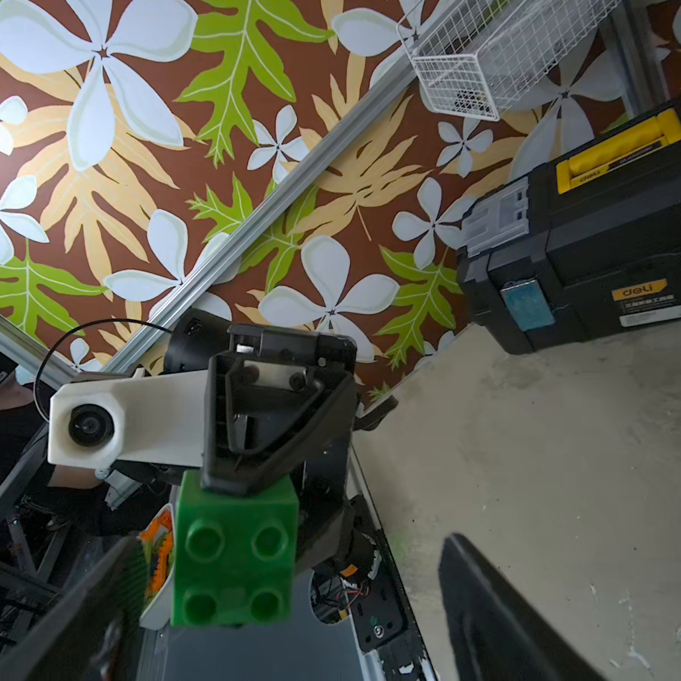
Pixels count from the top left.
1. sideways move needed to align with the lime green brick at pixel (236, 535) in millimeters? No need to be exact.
Best guess: 14 mm left.
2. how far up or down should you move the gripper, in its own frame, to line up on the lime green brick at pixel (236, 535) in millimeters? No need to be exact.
2 mm up relative to the gripper axis.
